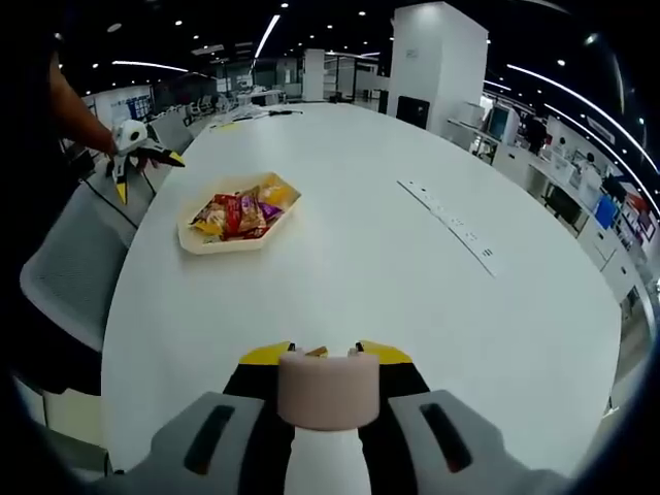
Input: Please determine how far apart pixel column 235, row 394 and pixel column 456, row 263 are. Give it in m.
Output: Looks like 0.317 meters.
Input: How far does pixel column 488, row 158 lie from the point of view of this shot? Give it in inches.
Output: The depth is 100.0 inches.
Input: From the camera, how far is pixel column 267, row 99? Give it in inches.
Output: The camera is 179.8 inches from pixel column 267, row 99.
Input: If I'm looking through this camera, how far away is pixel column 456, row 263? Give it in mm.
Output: Roughly 282 millimeters.
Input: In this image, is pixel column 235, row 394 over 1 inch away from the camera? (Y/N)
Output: Y
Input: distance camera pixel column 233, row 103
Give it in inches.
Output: That's 186.1 inches.
